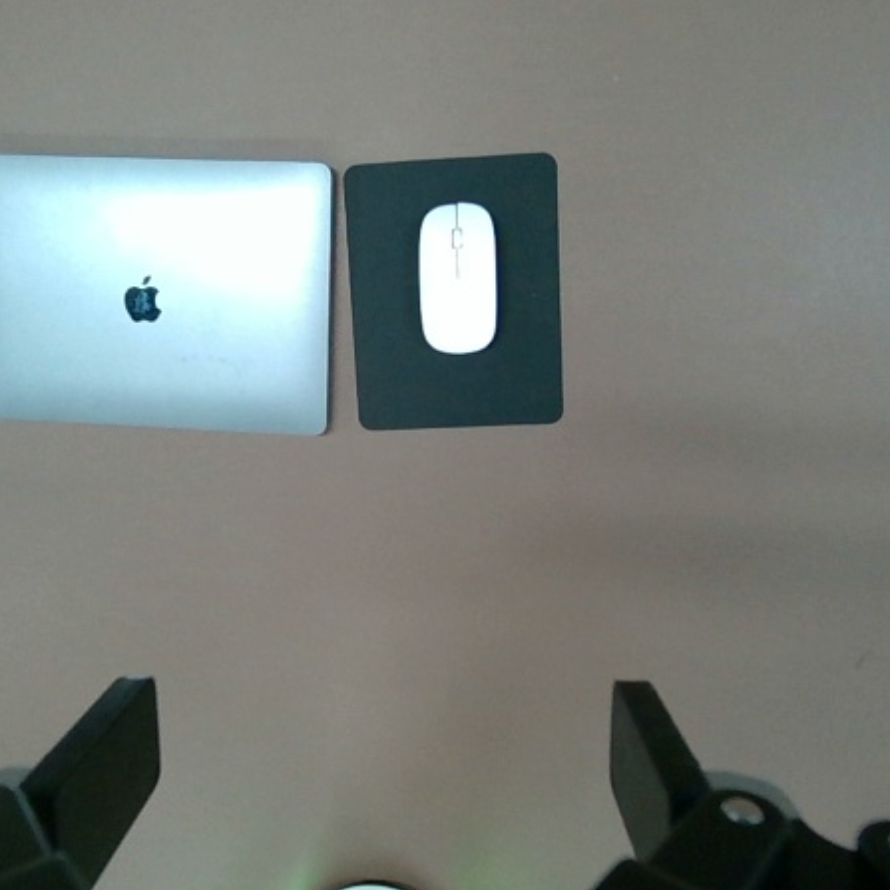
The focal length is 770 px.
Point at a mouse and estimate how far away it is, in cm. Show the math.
Pixel: (458, 239)
Opposite edges: (457, 204), (457, 353)
Span in pixels = 353 - 204 = 149 px
Real span ≈ 11.3 cm
Distance from the camera = focal length × real span / span in pixels = 770 × 11.3 / 149 = 58.4 cm
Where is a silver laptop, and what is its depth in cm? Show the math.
Pixel: (144, 291)
Opposite edges: (138, 425), (145, 160)
Span in pixels = √((145 - 138)² + (425 - 160)²) = 265 px
Real span ≈ 21.1 cm
Distance from the camera = focal length × real span / span in pixels = 770 × 21.1 / 265 = 61.3 cm
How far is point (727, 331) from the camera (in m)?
0.60
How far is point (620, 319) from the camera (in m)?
0.60
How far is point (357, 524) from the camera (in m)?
0.64
